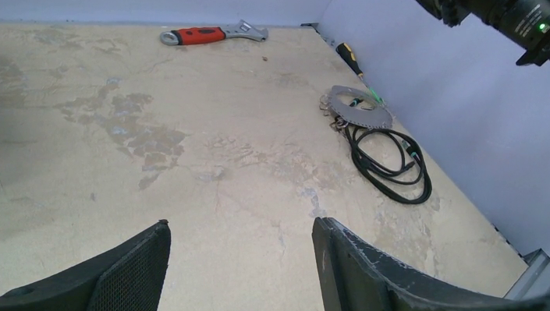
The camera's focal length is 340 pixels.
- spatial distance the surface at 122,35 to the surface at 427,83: 24.6 inches
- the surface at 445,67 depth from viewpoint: 28.0 inches
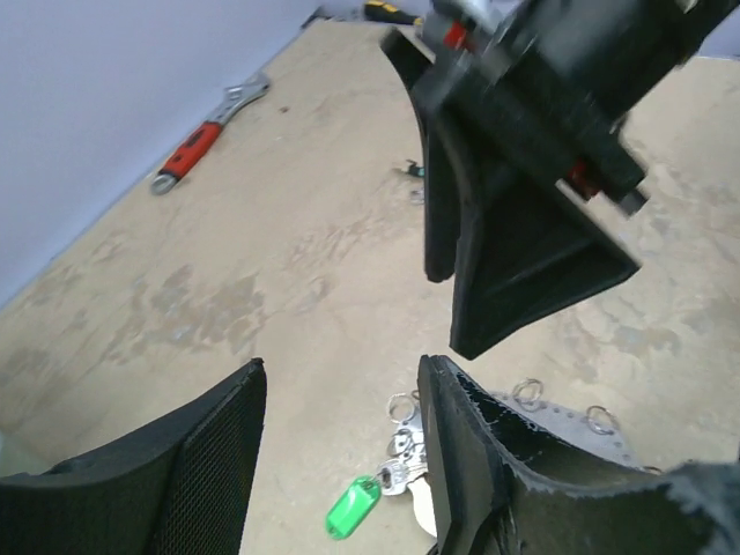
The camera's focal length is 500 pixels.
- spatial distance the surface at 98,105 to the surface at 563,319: 24.2 inches
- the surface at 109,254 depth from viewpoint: 23.5 inches
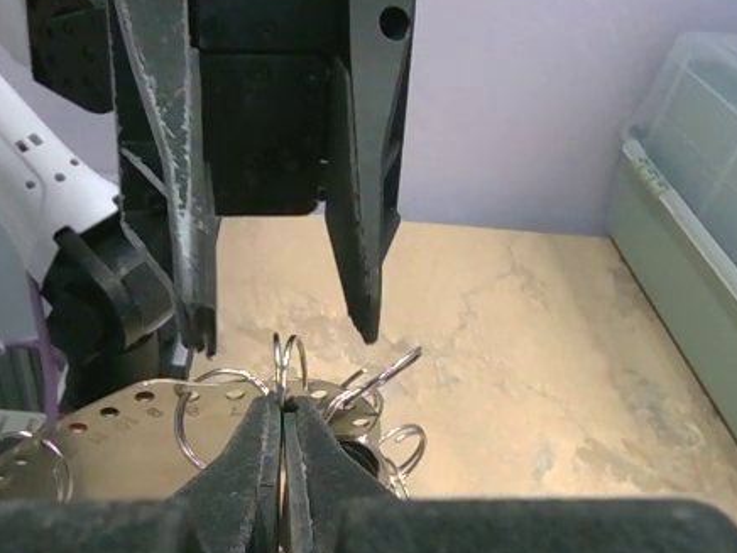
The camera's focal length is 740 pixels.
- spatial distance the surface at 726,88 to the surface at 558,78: 5.9 inches
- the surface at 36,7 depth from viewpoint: 12.4 inches
